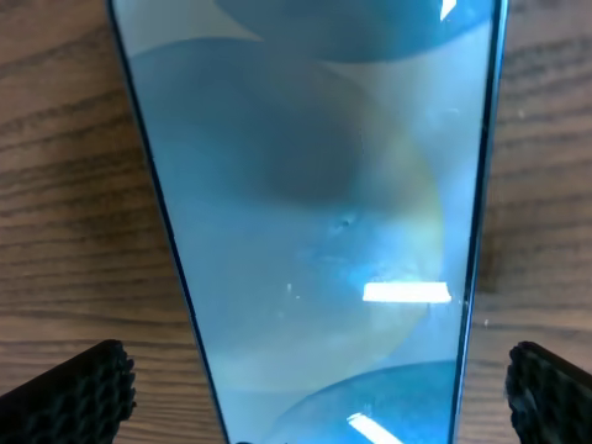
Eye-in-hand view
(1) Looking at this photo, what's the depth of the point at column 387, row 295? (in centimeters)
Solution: 10 cm
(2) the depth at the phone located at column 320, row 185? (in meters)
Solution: 0.09 m
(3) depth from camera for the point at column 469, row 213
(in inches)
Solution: 4 in
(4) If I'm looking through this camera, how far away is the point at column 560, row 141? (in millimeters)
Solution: 87 mm
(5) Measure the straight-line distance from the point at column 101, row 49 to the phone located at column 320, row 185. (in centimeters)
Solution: 6 cm
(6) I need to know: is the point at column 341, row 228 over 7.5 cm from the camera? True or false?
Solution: true
